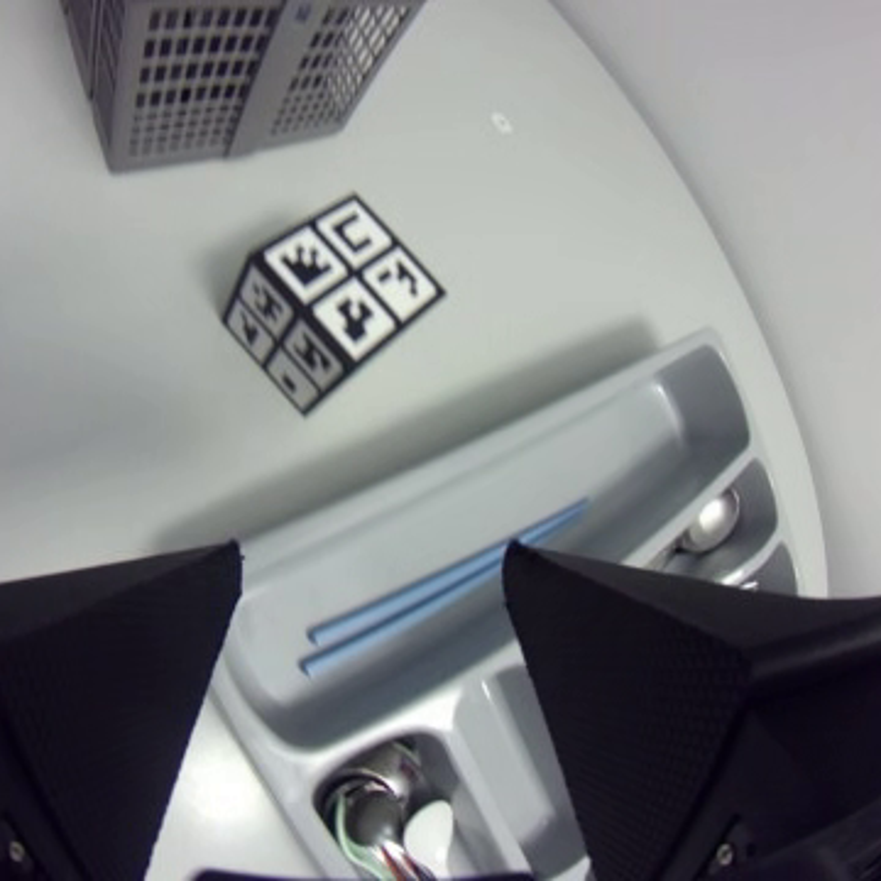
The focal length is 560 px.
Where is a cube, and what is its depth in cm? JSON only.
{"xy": [338, 289], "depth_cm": 20.5}
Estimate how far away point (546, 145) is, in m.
0.404
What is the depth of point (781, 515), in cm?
31.0
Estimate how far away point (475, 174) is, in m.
0.353
